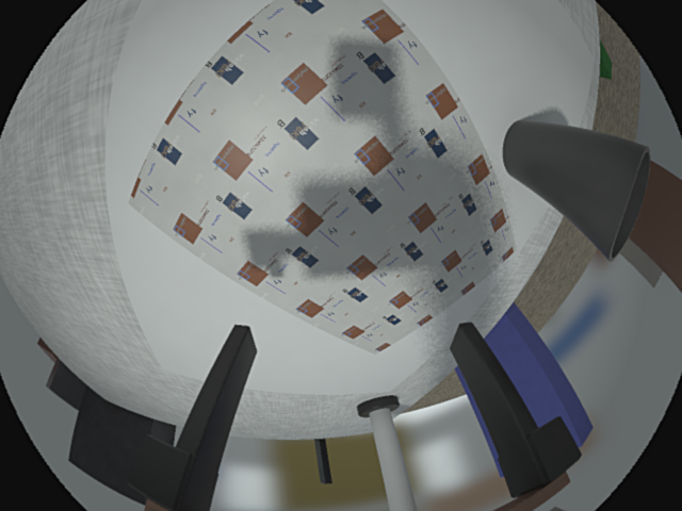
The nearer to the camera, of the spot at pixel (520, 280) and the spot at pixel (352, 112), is the spot at pixel (352, 112).
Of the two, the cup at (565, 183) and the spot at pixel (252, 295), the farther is the spot at pixel (252, 295).
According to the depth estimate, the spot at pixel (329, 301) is 190 millimetres from the camera.
